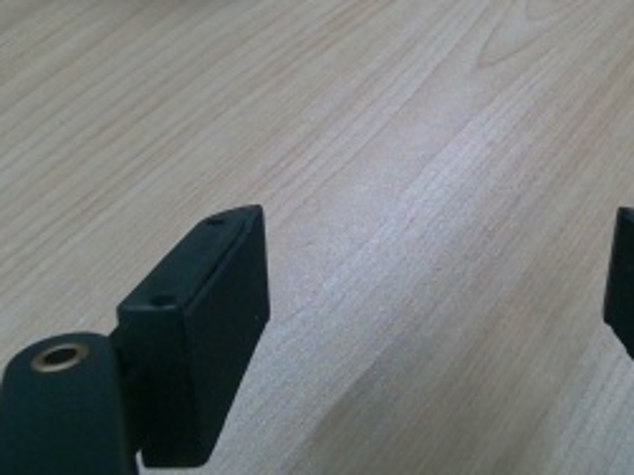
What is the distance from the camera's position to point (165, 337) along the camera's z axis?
0.235 feet

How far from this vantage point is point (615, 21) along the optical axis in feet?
0.581

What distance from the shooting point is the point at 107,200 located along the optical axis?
6.58 inches

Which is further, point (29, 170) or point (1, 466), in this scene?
point (29, 170)

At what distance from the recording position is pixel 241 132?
174 mm

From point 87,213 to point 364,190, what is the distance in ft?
0.261

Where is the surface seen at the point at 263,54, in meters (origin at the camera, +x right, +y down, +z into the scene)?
(-0.018, -0.064, 0.192)

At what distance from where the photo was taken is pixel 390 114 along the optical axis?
0.169 metres

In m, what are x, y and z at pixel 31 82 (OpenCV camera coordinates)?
(-0.097, -0.054, 0.200)

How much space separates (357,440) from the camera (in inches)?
4.77

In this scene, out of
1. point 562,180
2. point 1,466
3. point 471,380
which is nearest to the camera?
point 1,466

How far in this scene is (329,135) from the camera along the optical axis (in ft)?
0.551

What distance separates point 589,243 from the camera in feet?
0.444

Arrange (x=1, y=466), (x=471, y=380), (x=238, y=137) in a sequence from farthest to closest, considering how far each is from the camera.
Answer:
(x=238, y=137)
(x=471, y=380)
(x=1, y=466)

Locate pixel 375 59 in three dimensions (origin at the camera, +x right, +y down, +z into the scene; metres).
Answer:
(0.020, -0.060, 0.183)

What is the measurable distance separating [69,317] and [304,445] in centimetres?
7.0

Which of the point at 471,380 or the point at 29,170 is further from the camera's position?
the point at 29,170

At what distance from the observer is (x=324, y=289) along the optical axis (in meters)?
0.141

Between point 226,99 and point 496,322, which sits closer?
point 496,322

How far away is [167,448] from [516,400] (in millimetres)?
78

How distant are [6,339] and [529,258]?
5.25 inches

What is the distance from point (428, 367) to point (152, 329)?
2.91 inches

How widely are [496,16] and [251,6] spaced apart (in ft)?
0.298
